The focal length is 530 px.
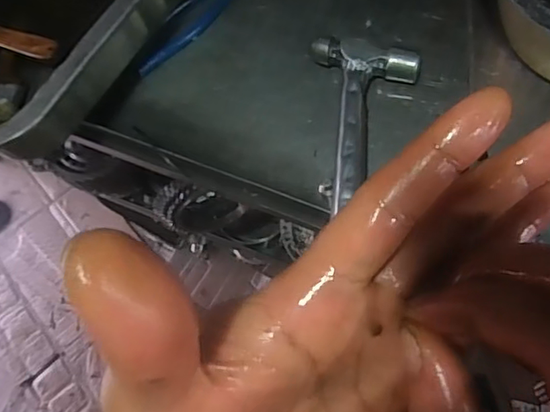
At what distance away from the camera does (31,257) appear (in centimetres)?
160.4

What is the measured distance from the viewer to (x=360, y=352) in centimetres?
17.0

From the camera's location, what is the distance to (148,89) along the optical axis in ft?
2.230

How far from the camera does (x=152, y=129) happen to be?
0.666 meters

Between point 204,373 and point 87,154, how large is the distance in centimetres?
91.4

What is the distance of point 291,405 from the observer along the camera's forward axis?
0.582 ft

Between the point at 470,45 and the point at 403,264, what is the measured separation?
1.811 feet

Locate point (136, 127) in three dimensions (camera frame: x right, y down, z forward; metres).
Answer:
(-0.154, -0.094, 0.669)

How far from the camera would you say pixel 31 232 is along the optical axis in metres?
1.655

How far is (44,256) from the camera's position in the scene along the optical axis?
5.259 feet

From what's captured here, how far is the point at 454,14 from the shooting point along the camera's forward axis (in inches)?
25.36

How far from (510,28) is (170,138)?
42.4 cm

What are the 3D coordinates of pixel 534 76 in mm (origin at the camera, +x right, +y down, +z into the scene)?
(321, -161, 600)

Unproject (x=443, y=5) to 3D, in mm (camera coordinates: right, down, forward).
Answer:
(221, -263, 652)

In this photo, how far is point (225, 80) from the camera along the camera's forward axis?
0.667 m

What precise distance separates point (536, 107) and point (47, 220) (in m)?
1.434

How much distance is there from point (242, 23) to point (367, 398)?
0.585 m
